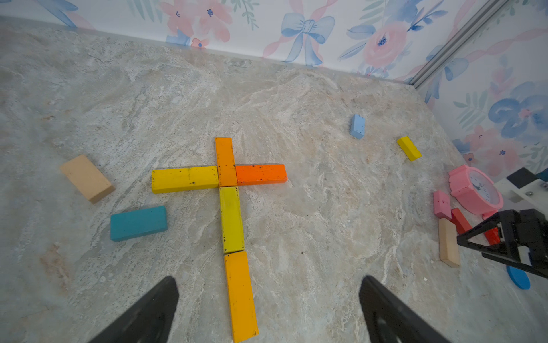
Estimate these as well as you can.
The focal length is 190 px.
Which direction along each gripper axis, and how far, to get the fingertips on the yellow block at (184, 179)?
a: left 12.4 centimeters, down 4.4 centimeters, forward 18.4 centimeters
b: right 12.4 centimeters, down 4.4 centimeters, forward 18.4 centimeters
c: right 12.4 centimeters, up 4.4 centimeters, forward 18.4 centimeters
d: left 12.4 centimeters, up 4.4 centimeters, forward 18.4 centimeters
a: left 12.4 centimeters, down 4.4 centimeters, forward 18.4 centimeters
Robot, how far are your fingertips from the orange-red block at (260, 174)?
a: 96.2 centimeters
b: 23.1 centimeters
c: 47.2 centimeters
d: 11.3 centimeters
b: 23.1 centimeters
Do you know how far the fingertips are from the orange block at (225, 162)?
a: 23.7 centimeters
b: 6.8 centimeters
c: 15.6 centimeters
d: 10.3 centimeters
a: 23.7 centimeters
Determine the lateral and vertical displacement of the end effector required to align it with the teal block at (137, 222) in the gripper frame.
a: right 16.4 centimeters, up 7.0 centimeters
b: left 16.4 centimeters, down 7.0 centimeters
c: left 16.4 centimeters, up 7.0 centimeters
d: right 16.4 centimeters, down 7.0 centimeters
b: left 16.4 centimeters, down 7.0 centimeters
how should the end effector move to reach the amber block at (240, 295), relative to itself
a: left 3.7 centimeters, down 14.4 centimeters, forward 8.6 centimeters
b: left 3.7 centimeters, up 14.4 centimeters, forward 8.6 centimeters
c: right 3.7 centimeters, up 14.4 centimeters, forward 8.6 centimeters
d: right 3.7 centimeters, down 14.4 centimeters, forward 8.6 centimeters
a: left 3.7 centimeters, down 14.4 centimeters, forward 8.6 centimeters
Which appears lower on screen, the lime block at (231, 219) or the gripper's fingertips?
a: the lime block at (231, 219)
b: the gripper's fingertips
b: the gripper's fingertips
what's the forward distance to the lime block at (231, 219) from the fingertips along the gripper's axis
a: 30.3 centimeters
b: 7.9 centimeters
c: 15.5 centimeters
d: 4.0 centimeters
c: 15.5 centimeters
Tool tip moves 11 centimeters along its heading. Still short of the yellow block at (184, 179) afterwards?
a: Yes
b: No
a: Yes
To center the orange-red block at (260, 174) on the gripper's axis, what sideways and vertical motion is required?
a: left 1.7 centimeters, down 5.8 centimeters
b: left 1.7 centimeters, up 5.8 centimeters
a: left 1.7 centimeters, down 5.8 centimeters
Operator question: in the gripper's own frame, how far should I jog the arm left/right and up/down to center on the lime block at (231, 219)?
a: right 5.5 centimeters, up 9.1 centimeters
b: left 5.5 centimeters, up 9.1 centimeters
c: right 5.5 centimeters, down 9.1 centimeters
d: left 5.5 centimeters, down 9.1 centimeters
d: left 5.5 centimeters, down 9.1 centimeters
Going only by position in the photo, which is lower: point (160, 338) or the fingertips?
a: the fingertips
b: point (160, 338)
b: point (160, 338)
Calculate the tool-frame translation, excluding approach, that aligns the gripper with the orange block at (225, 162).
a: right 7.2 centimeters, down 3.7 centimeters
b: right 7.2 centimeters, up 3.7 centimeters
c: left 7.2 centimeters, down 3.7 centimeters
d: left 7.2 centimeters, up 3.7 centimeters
c: left 7.2 centimeters, down 3.7 centimeters
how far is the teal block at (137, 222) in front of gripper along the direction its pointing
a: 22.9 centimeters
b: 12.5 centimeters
b: 12.5 centimeters
